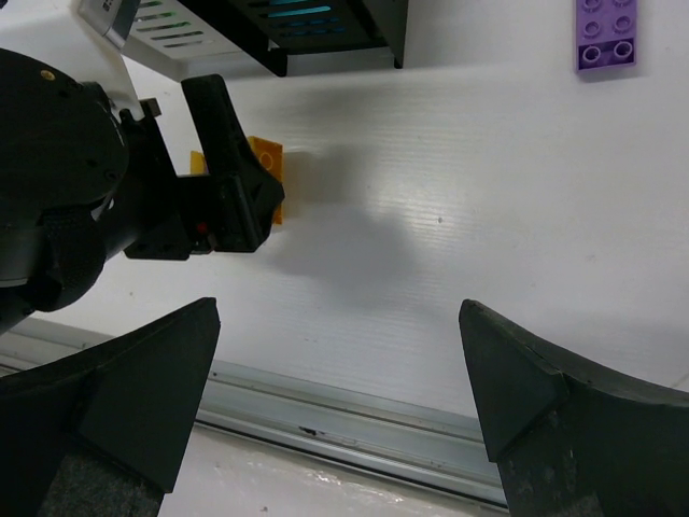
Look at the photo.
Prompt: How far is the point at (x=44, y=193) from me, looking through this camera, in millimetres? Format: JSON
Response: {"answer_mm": 121}

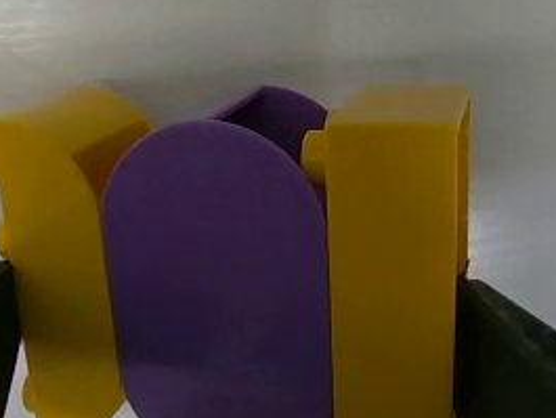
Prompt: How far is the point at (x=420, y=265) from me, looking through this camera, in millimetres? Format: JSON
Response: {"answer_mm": 124}

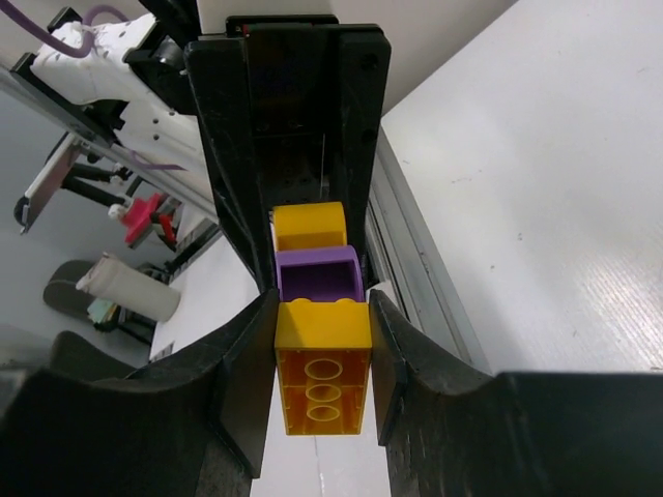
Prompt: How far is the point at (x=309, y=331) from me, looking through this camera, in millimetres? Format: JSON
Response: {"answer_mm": 131}

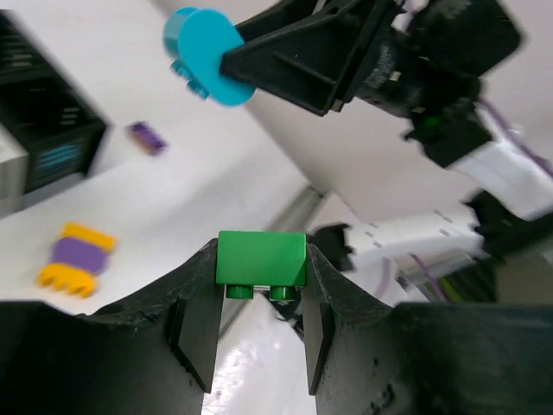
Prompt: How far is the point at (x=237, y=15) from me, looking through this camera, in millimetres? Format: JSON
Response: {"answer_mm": 791}

